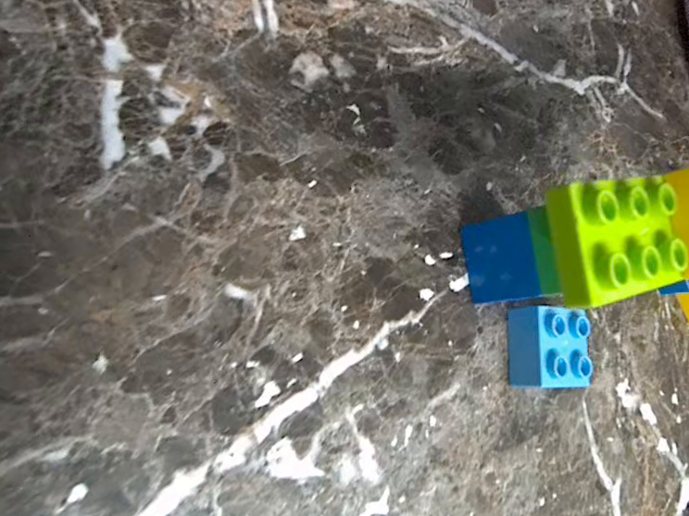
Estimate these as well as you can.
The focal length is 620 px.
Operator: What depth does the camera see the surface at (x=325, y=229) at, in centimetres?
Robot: 23.0 cm.
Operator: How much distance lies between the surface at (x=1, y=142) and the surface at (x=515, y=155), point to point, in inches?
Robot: 8.1 in.
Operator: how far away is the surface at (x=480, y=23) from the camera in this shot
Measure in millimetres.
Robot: 288 mm.
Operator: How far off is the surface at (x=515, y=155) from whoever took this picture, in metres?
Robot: 0.289 m.
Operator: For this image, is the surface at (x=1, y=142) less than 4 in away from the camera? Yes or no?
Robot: No.
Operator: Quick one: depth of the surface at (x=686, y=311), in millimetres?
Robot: 349 mm.
